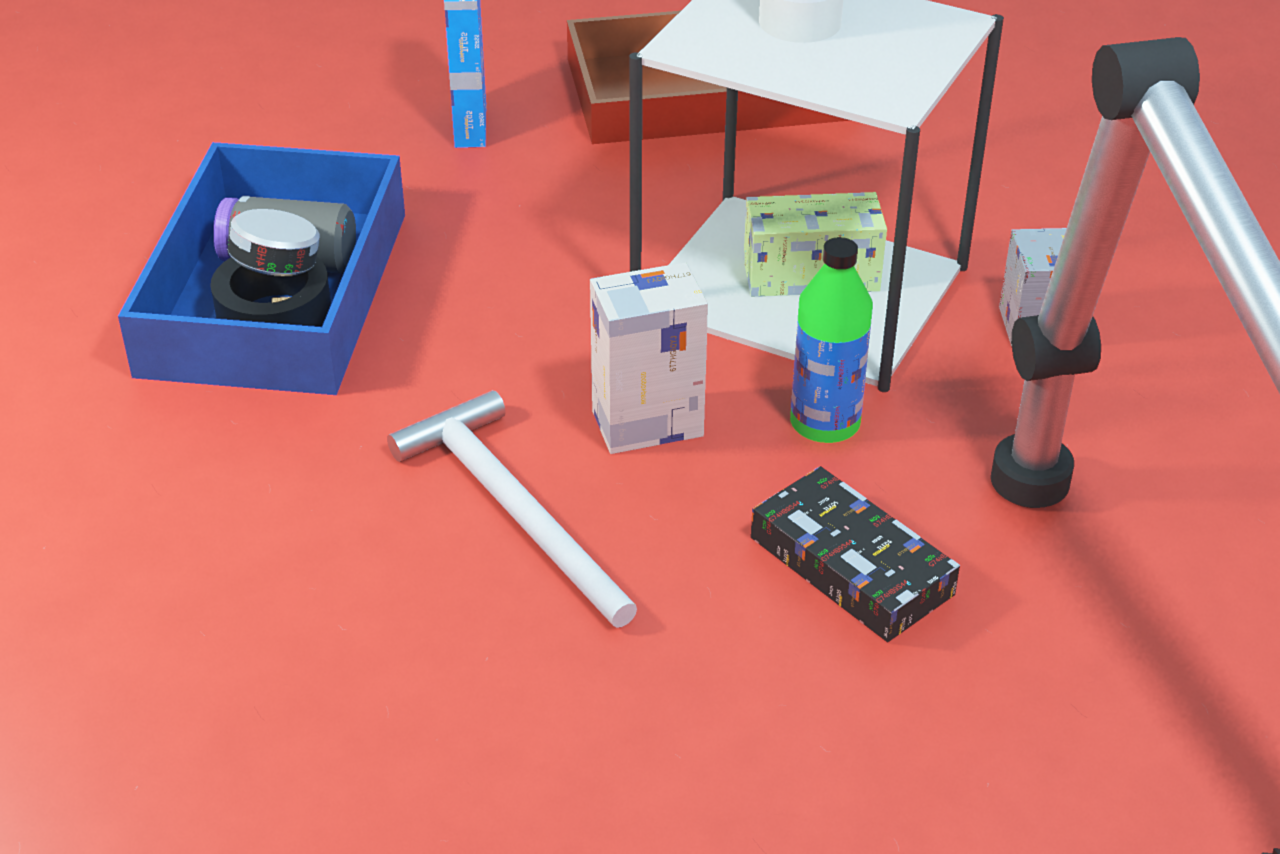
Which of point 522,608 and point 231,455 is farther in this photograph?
point 231,455

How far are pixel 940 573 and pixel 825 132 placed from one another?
73.5 cm

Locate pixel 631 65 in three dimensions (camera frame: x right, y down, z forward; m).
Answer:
(-0.008, -0.325, 1.695)

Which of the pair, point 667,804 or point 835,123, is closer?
point 667,804

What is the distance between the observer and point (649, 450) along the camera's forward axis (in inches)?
67.86

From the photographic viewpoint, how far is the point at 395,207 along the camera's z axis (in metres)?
1.96

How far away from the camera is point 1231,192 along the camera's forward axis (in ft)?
4.24

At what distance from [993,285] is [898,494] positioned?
0.34m

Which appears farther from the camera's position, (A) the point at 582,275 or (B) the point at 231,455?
(A) the point at 582,275

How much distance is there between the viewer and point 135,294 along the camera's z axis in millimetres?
1775

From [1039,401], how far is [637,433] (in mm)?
360

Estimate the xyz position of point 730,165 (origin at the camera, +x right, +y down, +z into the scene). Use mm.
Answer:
(96, -276, 1992)

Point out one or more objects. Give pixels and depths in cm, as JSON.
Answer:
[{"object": "can", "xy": [273, 242], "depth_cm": 179.0}]

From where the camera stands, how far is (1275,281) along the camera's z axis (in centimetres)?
126.1

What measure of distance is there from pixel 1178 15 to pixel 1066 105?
275 mm

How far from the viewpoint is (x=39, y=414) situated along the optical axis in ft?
5.77

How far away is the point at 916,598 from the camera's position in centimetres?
153.9

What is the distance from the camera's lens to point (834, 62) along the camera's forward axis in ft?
5.53
